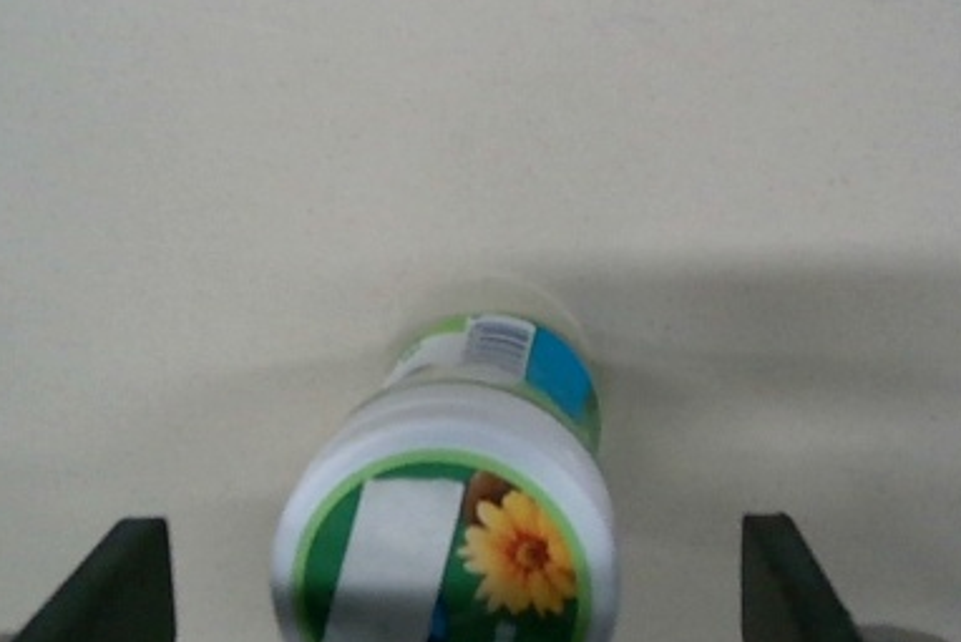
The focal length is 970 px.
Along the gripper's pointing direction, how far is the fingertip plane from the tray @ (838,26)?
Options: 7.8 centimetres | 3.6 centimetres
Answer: 7.8 centimetres
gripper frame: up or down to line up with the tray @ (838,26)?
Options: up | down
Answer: up
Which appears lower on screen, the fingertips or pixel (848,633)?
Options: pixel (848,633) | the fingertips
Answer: pixel (848,633)
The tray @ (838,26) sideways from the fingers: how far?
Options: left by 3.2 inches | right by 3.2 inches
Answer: right by 3.2 inches
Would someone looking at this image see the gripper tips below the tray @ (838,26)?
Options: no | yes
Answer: yes
